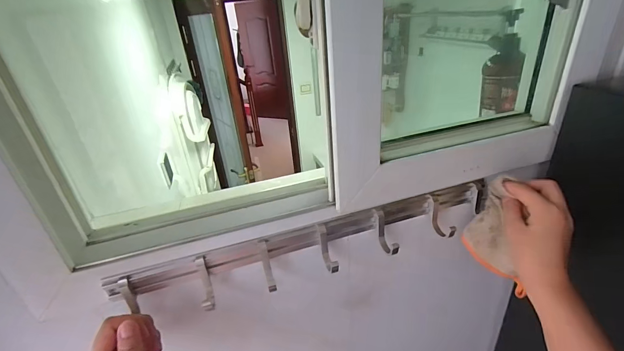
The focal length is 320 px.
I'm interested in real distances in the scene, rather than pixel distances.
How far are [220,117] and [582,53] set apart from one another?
2.018 metres

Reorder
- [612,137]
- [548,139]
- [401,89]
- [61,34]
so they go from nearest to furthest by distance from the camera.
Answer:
[612,137], [548,139], [61,34], [401,89]

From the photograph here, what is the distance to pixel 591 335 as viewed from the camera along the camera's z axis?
29.7 centimetres

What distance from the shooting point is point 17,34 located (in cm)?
95.3

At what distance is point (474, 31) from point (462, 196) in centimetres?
182.7

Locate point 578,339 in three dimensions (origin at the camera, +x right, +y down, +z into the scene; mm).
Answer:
(254, 156, 301)

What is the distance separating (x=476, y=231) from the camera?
0.425 m

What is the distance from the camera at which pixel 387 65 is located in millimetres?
2595

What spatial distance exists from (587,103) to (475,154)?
0.142 meters

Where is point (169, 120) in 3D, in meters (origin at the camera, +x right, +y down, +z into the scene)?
(-0.693, -0.267, 1.540)

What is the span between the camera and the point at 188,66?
2.232 meters

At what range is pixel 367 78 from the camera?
0.322m

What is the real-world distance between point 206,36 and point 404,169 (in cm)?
192.9

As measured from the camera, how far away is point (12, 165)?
290mm

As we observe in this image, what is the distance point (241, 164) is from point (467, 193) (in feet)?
5.529

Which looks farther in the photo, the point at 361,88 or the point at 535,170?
the point at 535,170

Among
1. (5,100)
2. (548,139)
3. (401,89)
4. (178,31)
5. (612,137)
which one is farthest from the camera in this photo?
(401,89)

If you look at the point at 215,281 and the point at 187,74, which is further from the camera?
the point at 187,74

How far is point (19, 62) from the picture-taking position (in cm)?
102.6

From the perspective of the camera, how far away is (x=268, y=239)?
383 millimetres

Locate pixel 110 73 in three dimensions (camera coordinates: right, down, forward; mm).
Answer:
(-818, -414, 1284)

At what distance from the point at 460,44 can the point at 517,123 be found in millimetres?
1824
